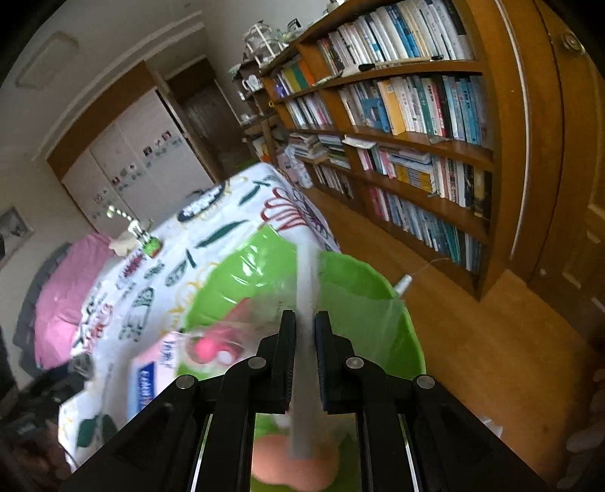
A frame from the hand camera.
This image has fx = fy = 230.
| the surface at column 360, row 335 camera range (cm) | 13 |
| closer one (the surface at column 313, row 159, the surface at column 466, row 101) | surface at column 466, row 101 |
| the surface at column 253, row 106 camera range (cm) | 222 |
